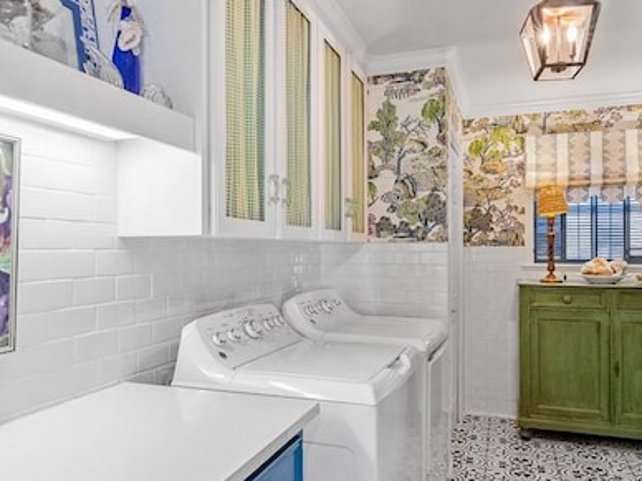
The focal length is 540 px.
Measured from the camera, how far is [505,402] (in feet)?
13.2

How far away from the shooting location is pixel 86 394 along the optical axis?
149 cm

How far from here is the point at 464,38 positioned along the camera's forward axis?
9.61 ft

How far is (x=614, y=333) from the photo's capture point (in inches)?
132

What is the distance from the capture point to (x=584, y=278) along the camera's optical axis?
3.56 meters

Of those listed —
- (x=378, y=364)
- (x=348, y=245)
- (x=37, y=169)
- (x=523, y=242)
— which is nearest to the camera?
(x=37, y=169)

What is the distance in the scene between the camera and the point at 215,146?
154cm

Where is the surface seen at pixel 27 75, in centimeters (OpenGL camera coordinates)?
(-53, 30, -100)

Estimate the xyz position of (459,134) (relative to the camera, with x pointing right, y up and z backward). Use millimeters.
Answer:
(1004, 766, -3957)

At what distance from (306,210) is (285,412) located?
3.58 ft

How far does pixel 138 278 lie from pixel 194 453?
0.79 meters

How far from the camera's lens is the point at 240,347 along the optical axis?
1799 mm

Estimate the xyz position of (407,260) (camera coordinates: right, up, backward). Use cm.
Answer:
(51, -12, -315)

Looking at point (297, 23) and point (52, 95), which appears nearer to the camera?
point (52, 95)

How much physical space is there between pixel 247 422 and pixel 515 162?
346cm

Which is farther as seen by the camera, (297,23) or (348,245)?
(348,245)

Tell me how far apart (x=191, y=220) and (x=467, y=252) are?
3034 millimetres

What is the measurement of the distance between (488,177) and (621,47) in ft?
4.34

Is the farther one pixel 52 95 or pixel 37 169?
pixel 37 169

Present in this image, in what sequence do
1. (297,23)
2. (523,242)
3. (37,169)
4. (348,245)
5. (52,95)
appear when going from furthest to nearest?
(523,242), (348,245), (297,23), (37,169), (52,95)

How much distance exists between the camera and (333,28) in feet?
8.54

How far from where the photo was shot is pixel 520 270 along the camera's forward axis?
4.03 meters

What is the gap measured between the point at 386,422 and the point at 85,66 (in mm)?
1224
